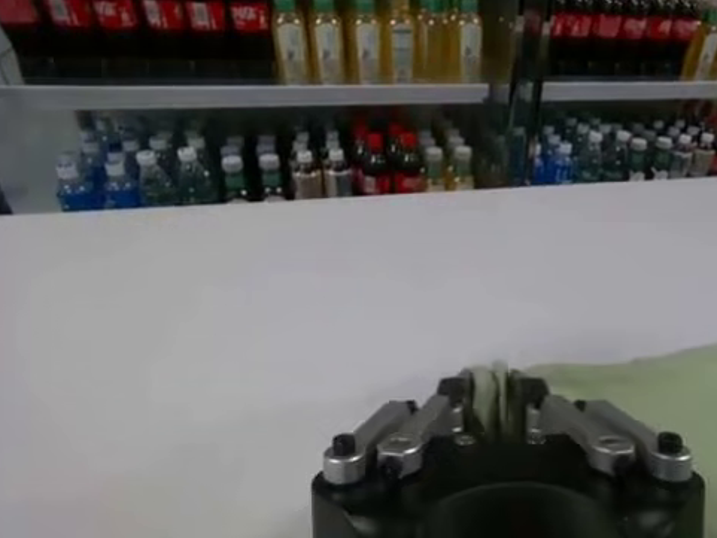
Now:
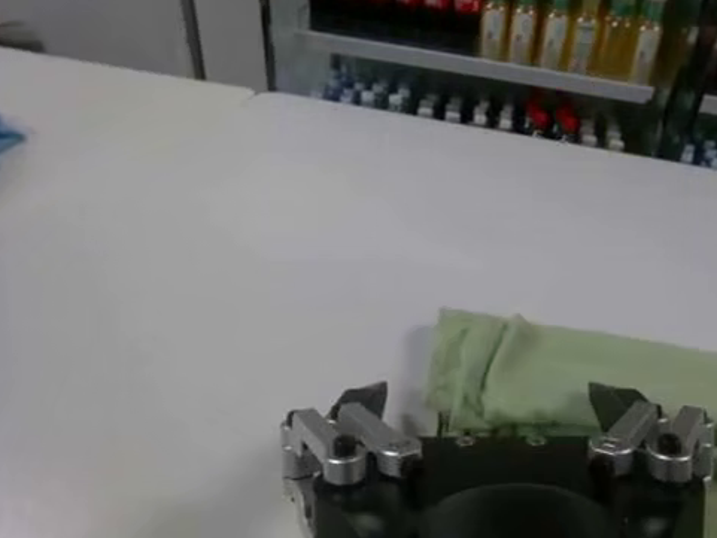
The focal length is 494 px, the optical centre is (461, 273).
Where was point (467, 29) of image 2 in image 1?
[259, 52]
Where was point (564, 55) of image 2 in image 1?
[384, 66]
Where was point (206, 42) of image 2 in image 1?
out of view
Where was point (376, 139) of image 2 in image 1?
[201, 274]
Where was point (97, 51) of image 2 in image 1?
out of view
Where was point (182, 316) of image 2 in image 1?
out of view
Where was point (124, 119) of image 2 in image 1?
out of view
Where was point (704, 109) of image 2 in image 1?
[544, 98]
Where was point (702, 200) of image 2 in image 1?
[681, 236]
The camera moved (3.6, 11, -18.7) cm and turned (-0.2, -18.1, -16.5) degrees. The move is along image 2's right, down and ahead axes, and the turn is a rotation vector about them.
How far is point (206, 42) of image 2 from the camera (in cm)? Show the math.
Same point in image 1: out of view, so can't triangulate
Depth by eye ≈ 187.8 cm
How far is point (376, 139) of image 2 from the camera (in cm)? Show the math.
Same point in image 1: (201, 274)
Lens distortion: small
With the camera's turn undone = (201, 274) rotated by (0.2, 18.1, 16.5) degrees = (384, 227)
Parallax in y = 227 - 139 = 88 px
Pixels from centre = 227 - 273 = -46 px
Depth = (focal length × move down - pixels from centre × move ahead) / parallax = (494 × 11 - (-46) × (-18.7)) / 88 = (5434 - 860.2) / 88 = 4573.8 / 88 = 52.0 cm
